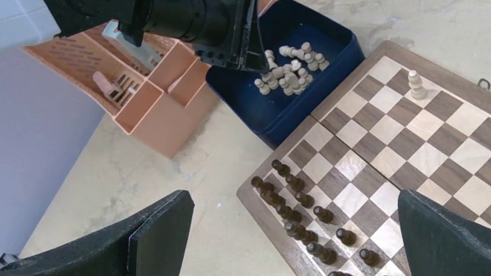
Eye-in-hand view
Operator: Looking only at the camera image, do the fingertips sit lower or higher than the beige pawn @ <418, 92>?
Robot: lower
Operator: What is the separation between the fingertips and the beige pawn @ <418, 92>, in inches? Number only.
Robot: 12.5
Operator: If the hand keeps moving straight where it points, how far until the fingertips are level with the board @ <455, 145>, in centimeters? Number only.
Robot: 16.7
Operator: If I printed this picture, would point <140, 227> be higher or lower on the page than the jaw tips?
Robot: lower
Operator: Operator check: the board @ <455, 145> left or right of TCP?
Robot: right
